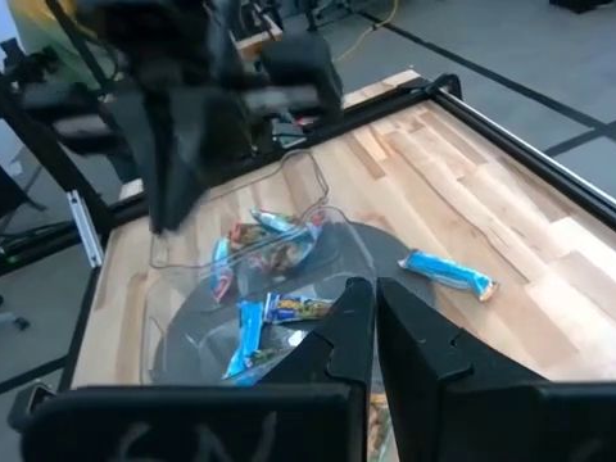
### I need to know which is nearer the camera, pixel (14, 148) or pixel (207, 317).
pixel (207, 317)

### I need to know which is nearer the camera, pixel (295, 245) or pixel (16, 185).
pixel (295, 245)

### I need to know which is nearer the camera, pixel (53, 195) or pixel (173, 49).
pixel (173, 49)

